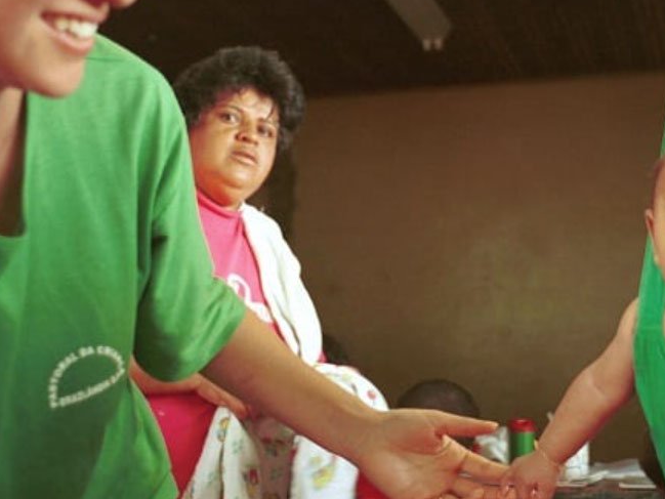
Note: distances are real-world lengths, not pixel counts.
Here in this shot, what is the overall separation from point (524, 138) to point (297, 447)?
0.36 meters

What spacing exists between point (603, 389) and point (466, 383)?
7.2 inches

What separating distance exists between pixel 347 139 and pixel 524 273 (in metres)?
0.22

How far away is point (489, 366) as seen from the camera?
1.05 metres

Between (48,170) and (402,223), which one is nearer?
(48,170)

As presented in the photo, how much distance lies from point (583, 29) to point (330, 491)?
1.63 ft

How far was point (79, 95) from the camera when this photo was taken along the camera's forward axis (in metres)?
0.97

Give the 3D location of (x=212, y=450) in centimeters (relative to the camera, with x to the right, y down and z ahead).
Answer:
(-11, 19, 110)

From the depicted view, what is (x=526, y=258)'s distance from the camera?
1070 millimetres

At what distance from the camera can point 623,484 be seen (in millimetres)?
904

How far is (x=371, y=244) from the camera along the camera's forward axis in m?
1.12

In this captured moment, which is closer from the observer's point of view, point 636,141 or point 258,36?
point 636,141

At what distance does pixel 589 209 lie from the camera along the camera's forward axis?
1014mm

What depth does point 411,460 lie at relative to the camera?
3.25ft

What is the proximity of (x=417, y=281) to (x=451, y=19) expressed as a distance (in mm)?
259

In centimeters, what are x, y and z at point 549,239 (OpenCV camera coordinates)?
(20, -1, 106)

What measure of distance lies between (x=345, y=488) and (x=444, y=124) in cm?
36

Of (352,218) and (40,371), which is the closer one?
(40,371)

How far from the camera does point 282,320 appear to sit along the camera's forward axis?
1.11 meters

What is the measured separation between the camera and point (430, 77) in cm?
113

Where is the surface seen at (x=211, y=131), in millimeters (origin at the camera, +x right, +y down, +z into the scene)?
(-116, -114, 1115)
